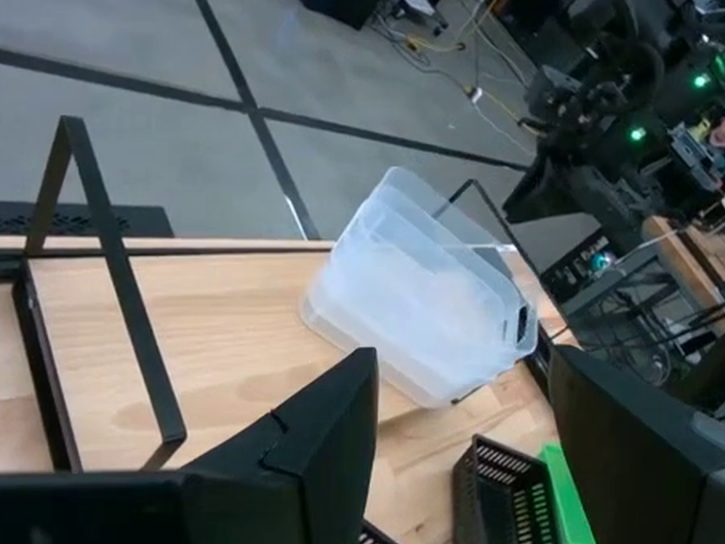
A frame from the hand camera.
Query: Given 12 inches, is the surface at 455,367 nearer the camera than that? (yes/no)
Result: No
Query: Given 33 inches, is the surface at 52,39 nearer the camera than that? (yes/no)
Result: No
Query: Given 9.1 inches, is the surface at 77,127 nearer the camera than that? (yes/no)
Result: No
Query: Given 30 inches, is the surface at 172,356 nearer the camera than that? (yes/no)
Result: Yes
Query: Given 6.5 inches, is the surface at 592,28 nearer the camera than that? (yes/no)
Result: No
Query: Given 84 inches, is the surface at 661,320 nearer the camera than that? (yes/no)
Result: No
Query: How much distance separates the camera from the surface at 594,290? A rough figure will do.
Result: 82 inches
